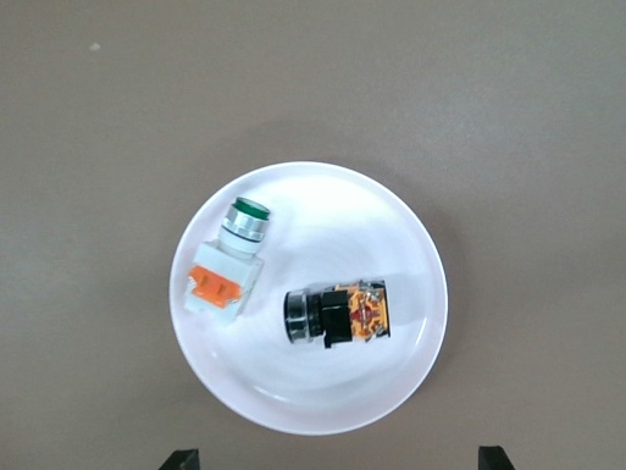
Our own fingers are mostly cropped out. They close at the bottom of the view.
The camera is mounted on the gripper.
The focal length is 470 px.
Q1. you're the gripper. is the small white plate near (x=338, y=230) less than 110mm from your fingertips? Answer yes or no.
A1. No.

